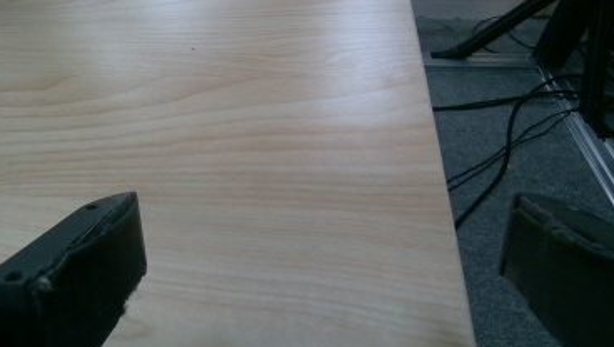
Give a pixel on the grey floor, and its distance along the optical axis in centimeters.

x=523, y=140, 109.0 centimetres

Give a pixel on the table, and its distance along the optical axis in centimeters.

x=189, y=150, 16.3 centimetres

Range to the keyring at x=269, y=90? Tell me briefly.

I can't spot any keyring.

